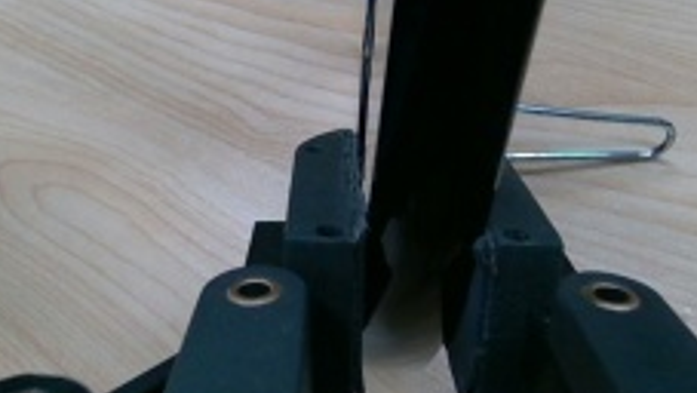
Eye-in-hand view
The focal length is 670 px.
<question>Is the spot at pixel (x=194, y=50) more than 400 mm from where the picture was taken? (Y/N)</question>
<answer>N</answer>
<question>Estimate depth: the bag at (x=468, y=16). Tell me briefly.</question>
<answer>The depth is 64 mm.</answer>
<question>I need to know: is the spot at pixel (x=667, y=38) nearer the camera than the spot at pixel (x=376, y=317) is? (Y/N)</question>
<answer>N</answer>
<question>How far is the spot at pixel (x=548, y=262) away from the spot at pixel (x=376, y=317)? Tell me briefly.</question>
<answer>approx 26 mm</answer>
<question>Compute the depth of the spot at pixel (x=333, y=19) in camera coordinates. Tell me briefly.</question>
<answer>256 mm or so.</answer>
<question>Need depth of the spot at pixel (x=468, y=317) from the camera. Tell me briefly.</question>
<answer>83 mm or so.</answer>
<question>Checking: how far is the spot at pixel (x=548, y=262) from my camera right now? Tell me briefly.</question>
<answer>Around 77 mm.</answer>
